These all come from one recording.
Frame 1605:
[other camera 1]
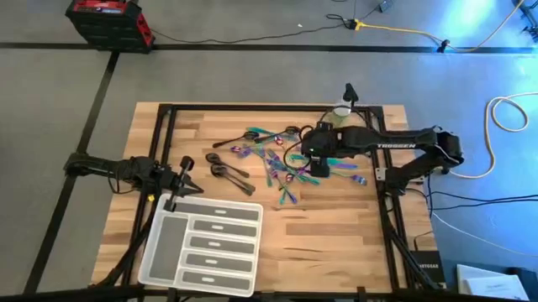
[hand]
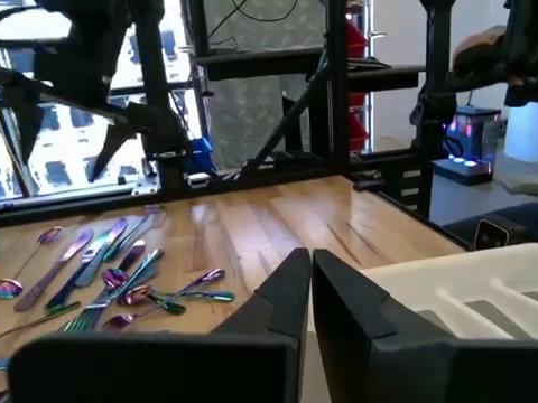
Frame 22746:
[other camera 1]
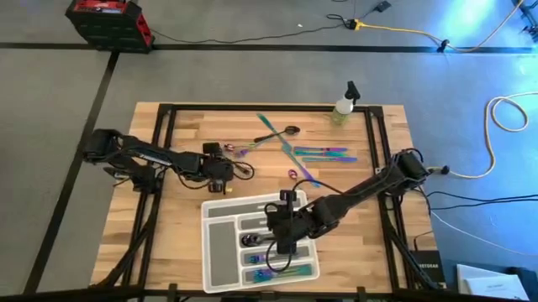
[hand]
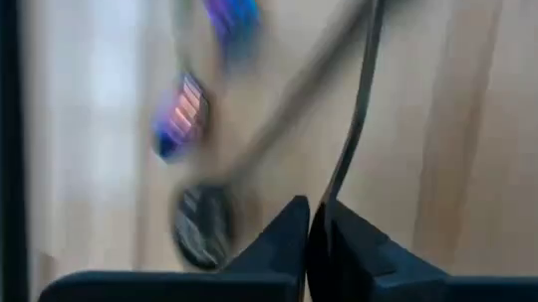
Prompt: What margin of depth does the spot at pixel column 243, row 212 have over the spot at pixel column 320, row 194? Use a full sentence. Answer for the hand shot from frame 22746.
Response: The distance from the camera to the spot at pixel column 243, row 212 minus the distance to the spot at pixel column 320, row 194 comes out to 2 cm.

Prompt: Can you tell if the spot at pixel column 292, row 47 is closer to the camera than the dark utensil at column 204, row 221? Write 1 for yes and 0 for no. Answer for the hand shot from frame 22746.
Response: 1

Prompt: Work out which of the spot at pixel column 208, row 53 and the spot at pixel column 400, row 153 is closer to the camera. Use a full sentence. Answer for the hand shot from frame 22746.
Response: Weighing the spot at pixel column 208, row 53 against the spot at pixel column 400, row 153 for camera distance, the nearer is the spot at pixel column 400, row 153.

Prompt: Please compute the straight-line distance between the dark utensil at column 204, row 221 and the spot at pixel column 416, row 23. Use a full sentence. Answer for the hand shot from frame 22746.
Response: distance from the dark utensil at column 204, row 221 to the spot at pixel column 416, row 23 is roughly 13 cm

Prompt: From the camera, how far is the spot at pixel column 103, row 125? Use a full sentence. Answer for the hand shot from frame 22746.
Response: Seen from the camera, the spot at pixel column 103, row 125 lies at a depth of 23 cm.

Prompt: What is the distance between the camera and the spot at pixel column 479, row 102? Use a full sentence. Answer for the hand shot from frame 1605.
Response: Seen from the camera, the spot at pixel column 479, row 102 lies at a depth of 329 cm.

